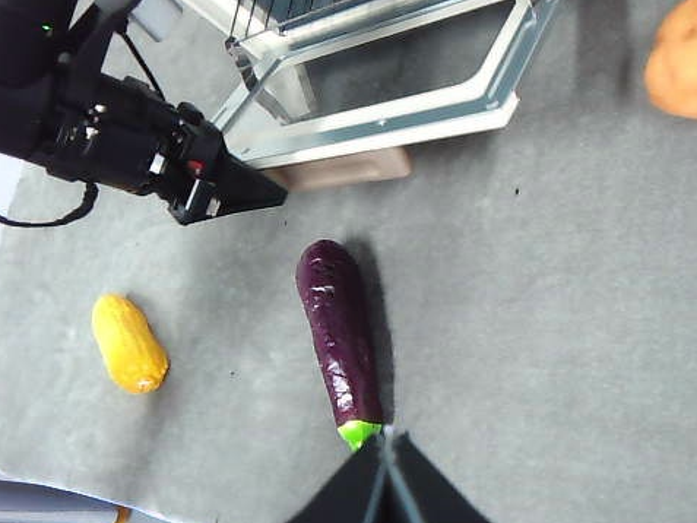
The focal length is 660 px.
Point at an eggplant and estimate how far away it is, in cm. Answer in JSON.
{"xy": [330, 289], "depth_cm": 46.2}
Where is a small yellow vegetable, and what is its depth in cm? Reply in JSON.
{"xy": [133, 352], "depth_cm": 58.3}
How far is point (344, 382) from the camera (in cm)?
44.4
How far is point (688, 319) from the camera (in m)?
0.35
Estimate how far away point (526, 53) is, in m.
0.37
